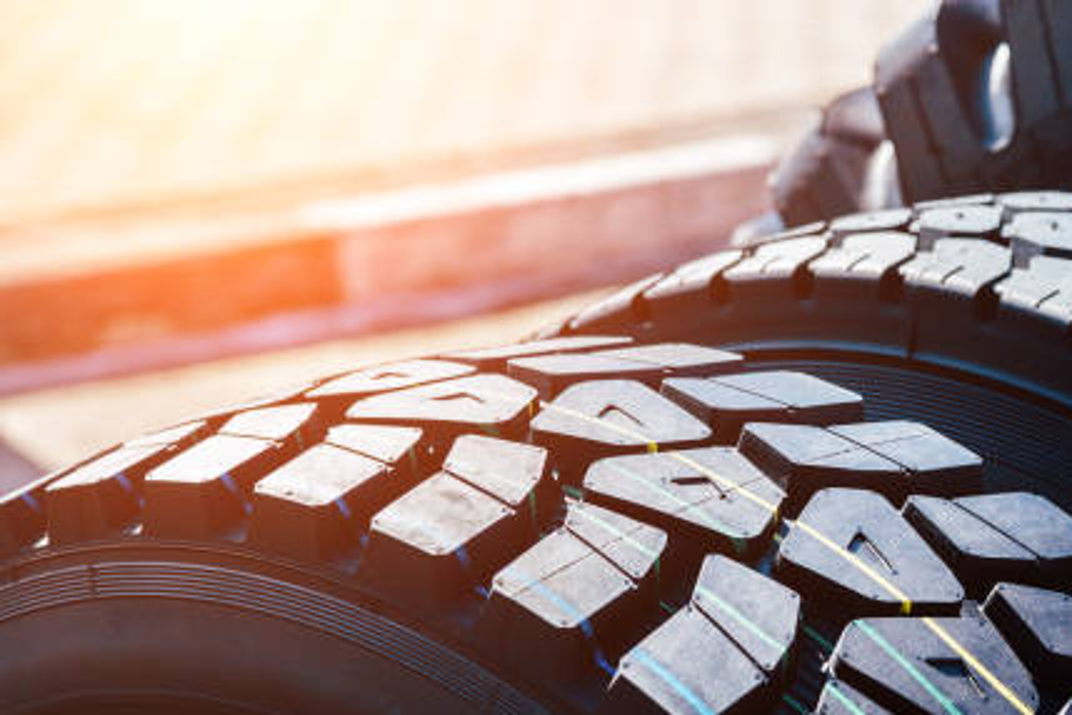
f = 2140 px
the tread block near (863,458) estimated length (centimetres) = 9.0
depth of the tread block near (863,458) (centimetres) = 78.9
